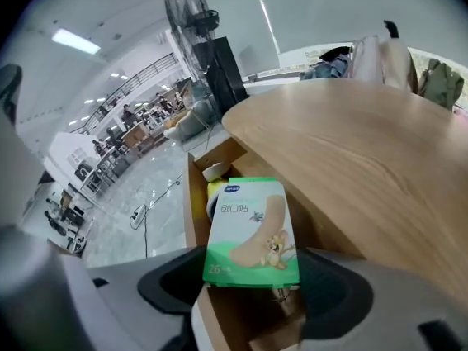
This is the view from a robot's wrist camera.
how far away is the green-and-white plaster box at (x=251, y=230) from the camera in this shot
9.5 cm.

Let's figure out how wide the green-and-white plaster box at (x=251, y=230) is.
6.7 cm.

